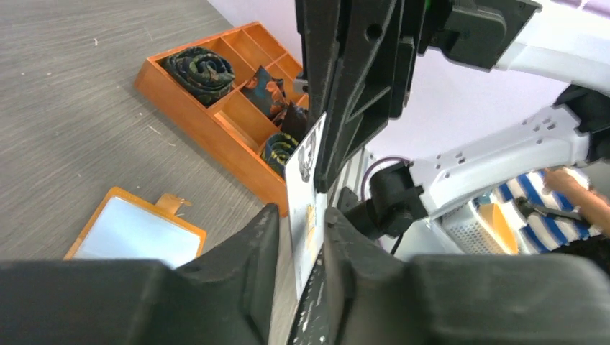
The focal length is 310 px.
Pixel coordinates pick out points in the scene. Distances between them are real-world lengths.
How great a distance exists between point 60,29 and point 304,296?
43.0cm

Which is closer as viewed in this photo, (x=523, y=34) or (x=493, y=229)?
(x=523, y=34)

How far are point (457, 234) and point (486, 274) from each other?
858 mm

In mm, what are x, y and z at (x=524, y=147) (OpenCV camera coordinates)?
(263, -32, 369)

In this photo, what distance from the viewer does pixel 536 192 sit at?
1.241m

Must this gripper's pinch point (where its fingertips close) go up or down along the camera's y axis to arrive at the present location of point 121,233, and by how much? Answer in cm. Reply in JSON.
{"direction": "down", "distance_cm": 3.4}

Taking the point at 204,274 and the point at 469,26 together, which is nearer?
the point at 204,274

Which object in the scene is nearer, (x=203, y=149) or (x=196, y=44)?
(x=203, y=149)

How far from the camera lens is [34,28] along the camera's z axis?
1.105 feet

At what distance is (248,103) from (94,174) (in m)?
0.223

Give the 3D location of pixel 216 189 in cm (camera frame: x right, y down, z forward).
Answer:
(-10.9, 1.8, 38.8)

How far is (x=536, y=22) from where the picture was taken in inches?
9.75

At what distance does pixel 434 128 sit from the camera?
71.3cm

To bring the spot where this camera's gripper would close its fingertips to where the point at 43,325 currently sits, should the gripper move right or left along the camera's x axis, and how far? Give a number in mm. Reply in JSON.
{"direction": "left", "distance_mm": 23}

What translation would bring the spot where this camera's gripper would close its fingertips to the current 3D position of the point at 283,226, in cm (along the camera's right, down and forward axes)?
(-2.7, 5.4, 28.2)

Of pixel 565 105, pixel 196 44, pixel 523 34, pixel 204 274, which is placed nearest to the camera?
pixel 204 274

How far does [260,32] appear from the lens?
0.627 meters

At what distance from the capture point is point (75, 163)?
28.8 cm

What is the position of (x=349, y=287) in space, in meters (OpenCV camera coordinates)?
(0.009, 0.023, 0.063)

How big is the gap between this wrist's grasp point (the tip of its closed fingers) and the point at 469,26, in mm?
188

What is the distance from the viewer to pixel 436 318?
31 mm

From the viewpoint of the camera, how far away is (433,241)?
0.728 m

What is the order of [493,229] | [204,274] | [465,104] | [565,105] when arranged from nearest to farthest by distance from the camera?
[204,274]
[565,105]
[465,104]
[493,229]

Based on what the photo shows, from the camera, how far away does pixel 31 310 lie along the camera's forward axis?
30 millimetres

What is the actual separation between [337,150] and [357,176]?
0.517m

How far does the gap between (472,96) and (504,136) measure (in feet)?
1.002

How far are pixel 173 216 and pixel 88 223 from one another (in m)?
0.074
